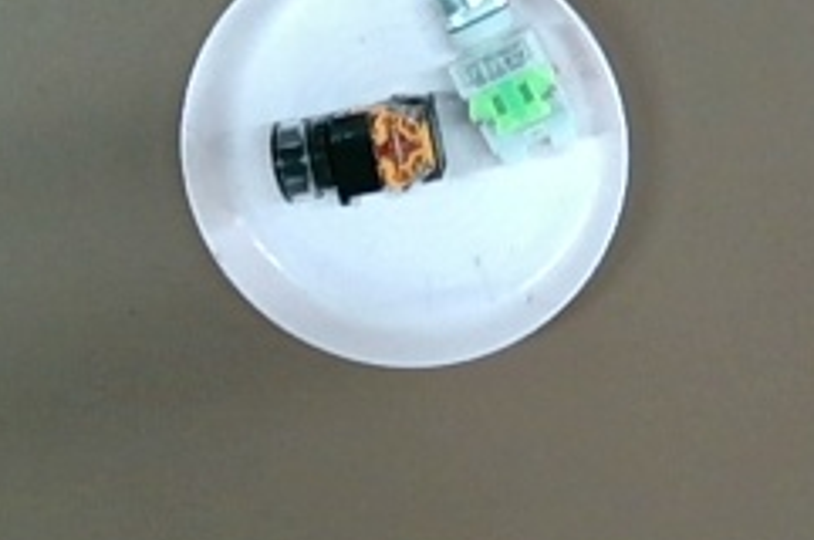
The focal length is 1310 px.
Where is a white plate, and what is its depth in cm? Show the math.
Pixel: (447, 271)
Opposite edges: (184, 148), (626, 148)
Size in the image = 626 − 184 = 442 px
Real size ≈ 18.5 cm
Depth = focal length × real size / size in the image = 1310 × 18.5 / 442 = 54.8 cm
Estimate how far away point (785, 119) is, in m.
0.553
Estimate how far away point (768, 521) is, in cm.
59.0
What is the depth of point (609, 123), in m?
0.543
